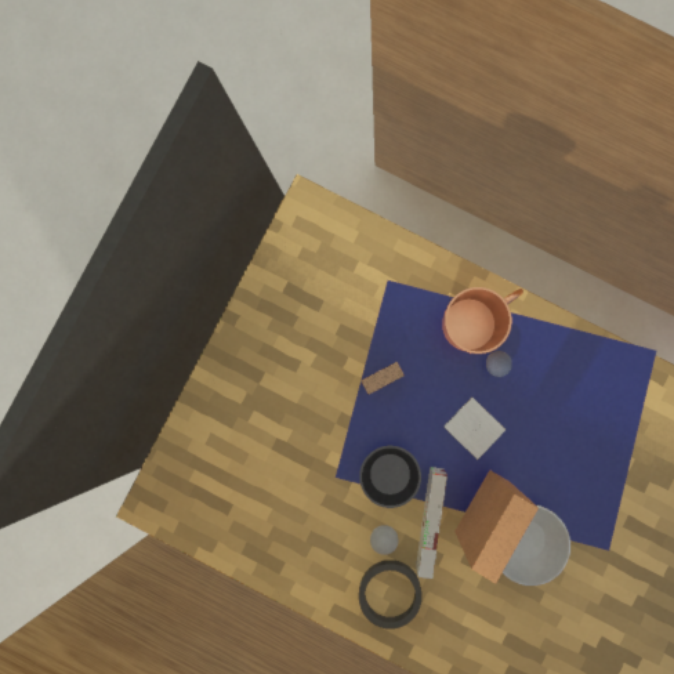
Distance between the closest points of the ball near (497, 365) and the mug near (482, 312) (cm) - 1.2 centimetres
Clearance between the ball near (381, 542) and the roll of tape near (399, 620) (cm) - 1.4 centimetres
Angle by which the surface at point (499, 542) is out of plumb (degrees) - 90°
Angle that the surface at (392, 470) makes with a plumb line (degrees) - 90°
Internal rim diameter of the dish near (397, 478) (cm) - 8.6 centimetres
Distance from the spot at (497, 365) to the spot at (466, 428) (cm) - 11.2 centimetres
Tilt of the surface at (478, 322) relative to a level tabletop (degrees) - 0°
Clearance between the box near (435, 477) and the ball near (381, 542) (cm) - 3.4 centimetres
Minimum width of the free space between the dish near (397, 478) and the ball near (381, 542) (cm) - 2.9 centimetres
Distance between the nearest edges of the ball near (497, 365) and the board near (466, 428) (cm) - 4.7 centimetres
